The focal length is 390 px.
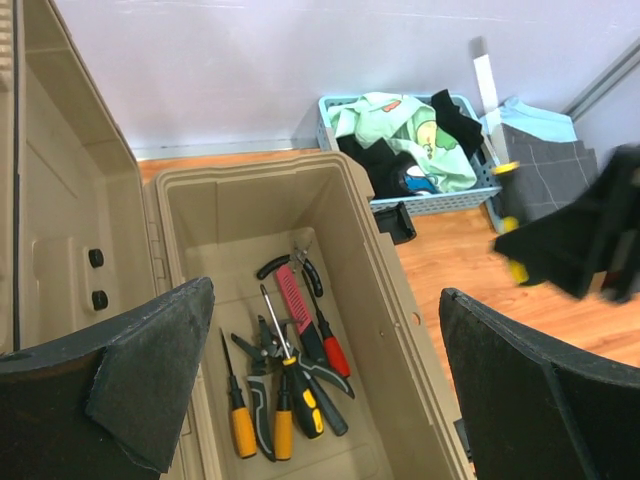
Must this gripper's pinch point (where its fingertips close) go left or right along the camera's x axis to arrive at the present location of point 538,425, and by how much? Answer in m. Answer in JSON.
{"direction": "right", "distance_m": 0.044}

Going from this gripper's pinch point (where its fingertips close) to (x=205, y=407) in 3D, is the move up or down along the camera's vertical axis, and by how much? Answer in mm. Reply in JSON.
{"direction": "down", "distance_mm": 123}

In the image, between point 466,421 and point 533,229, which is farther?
point 533,229

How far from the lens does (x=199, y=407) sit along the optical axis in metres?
0.329

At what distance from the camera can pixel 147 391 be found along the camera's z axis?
0.323 ft

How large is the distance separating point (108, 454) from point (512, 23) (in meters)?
0.732

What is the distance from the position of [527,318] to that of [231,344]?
18.96 inches

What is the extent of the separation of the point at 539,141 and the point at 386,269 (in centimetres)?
54.6

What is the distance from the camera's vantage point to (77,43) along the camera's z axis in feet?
1.484

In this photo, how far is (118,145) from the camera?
1.166ft

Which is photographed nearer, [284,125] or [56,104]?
[56,104]

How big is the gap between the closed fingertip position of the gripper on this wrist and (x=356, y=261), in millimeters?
330

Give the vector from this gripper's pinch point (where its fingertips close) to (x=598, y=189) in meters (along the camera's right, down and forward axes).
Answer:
(0.168, -0.052, 0.088)

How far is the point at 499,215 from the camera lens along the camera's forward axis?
699mm

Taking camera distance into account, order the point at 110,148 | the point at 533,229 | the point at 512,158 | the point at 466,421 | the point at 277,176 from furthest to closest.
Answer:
the point at 512,158
the point at 277,176
the point at 110,148
the point at 533,229
the point at 466,421

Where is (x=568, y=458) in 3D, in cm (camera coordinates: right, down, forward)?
(4.4, 3.9, 6.9)

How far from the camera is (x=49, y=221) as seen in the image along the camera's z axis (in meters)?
0.256

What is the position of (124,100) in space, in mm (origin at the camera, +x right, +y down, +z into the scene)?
(-284, -201, 543)

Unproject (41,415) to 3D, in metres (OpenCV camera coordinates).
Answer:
(-0.046, 0.028, 0.062)

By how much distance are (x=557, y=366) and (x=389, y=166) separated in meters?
0.554

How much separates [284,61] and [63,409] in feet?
1.863

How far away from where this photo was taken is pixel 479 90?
2.415 ft

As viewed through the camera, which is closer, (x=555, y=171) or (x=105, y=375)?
(x=105, y=375)

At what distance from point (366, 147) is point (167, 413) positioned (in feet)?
1.900

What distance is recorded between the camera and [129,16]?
0.440m

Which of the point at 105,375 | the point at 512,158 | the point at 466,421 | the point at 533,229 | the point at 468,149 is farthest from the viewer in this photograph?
the point at 512,158

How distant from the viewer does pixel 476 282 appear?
2.155 ft
